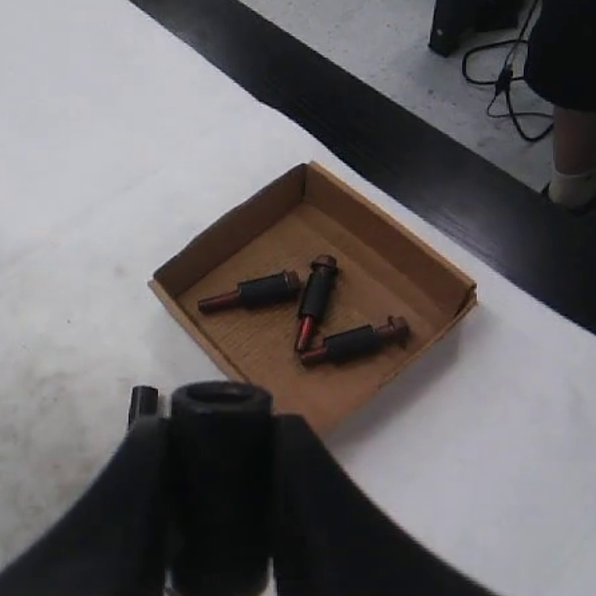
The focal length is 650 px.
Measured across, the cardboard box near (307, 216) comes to 15 centimetres.
